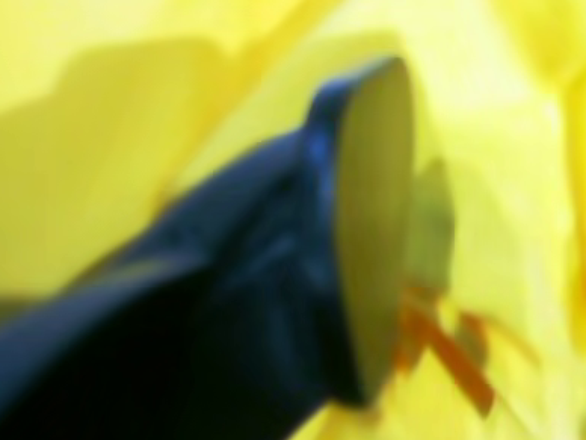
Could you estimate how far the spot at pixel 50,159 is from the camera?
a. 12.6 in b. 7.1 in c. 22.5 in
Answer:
b. 7.1 in
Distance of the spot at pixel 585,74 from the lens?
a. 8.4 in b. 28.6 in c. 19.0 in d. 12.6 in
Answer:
a. 8.4 in
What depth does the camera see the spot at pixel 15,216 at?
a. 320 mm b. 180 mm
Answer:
b. 180 mm
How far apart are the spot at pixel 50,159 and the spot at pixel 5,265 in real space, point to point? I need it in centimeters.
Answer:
2.1 cm.
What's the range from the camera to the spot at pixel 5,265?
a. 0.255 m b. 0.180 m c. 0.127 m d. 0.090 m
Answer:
b. 0.180 m
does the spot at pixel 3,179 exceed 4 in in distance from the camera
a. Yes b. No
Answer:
a. Yes
